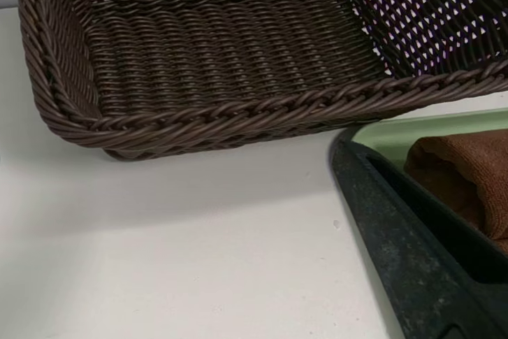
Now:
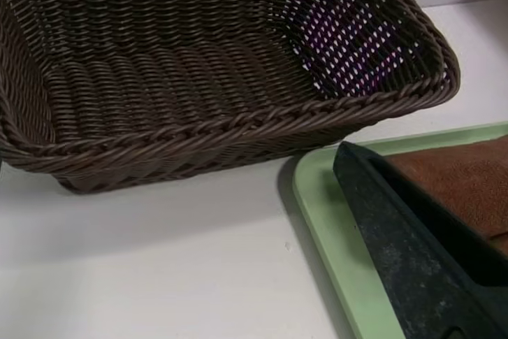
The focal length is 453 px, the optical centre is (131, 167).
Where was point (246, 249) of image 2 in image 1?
[293, 226]
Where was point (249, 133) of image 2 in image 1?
[317, 112]
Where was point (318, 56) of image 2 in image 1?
[382, 19]
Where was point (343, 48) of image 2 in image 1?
[412, 12]
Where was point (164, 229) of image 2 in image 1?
[209, 201]
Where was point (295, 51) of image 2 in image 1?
[355, 11]
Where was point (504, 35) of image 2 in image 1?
out of view
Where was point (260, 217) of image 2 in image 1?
[309, 192]
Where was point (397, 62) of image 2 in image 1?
[478, 33]
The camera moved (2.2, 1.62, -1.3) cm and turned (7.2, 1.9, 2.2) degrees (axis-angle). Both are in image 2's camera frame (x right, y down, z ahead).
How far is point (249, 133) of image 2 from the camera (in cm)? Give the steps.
Same point in image 1: (317, 112)
Lens distortion: small
With the camera's turn undone = (317, 112) rotated by (-7.2, -1.9, -2.2) degrees = (297, 163)
Parallax in x = 297 - 249 = 48 px
Pixels from centre = 297 - 131 = 166 px
Depth = (focal length * move right - pixels from centre * move ahead) / parallax = (453 * 2.2 - 166 * (-1.3)) / 48 = (996.6 - (-215.8)) / 48 = 1212.4 / 48 = 25.3 cm
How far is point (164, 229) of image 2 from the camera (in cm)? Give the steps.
Same point in image 1: (209, 201)
Lens distortion: small
With the camera's turn undone = (209, 201) rotated by (-7.2, -1.9, -2.2) degrees = (197, 256)
Parallax in x = 197 - 164 = 33 px
Pixels from centre = 197 - 131 = 66 px
Depth = (focal length * move right - pixels from centre * move ahead) / parallax = (453 * 2.2 - 66 * (-1.3)) / 33 = (996.6 - (-85.8)) / 33 = 1082.4 / 33 = 32.8 cm
